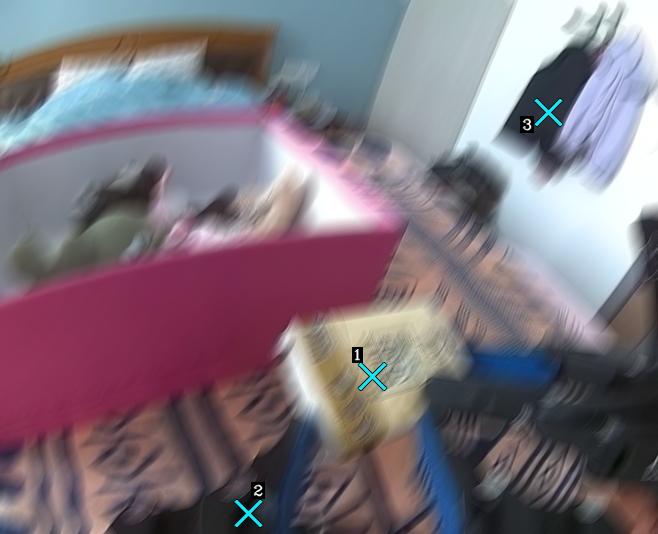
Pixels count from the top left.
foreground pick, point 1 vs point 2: point 2
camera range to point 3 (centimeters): 109.9
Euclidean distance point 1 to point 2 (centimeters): 6.7
